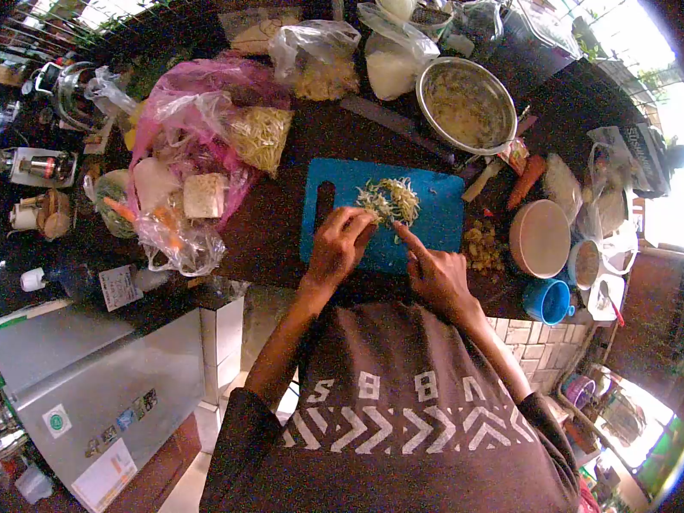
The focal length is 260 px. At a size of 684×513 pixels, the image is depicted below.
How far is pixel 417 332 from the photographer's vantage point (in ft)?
1.066

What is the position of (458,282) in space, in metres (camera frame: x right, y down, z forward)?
(0.183, 0.040, 0.383)

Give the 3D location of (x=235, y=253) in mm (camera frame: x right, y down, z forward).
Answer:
(-202, -7, 471)

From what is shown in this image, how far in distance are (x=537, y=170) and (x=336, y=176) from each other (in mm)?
438

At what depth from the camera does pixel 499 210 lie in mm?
451

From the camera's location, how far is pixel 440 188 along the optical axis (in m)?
0.456

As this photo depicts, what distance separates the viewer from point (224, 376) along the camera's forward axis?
1231 millimetres

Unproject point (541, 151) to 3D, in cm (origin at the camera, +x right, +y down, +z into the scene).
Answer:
(45.1, -23.6, 42.7)

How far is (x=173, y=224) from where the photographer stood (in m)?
0.418

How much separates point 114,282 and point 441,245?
1144 mm

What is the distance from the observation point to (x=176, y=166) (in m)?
0.409

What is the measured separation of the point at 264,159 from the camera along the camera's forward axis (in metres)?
0.423

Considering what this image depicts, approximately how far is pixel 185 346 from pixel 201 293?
0.265 m

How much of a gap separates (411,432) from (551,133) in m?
0.666

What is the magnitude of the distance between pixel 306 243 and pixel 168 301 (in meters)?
0.856

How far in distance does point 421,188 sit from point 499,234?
18.7 centimetres

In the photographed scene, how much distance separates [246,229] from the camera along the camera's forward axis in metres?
0.467

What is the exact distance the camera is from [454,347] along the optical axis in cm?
30.6
